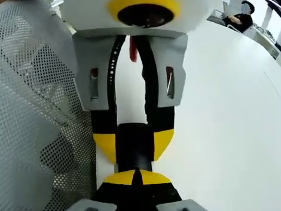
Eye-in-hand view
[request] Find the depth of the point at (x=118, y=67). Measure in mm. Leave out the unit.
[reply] 237
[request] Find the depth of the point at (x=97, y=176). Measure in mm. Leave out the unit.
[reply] 128
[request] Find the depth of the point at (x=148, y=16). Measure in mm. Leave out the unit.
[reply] 39
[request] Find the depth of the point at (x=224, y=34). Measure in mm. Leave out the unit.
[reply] 434
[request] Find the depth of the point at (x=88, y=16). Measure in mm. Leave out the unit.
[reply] 44
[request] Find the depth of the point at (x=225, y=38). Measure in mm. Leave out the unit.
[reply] 405
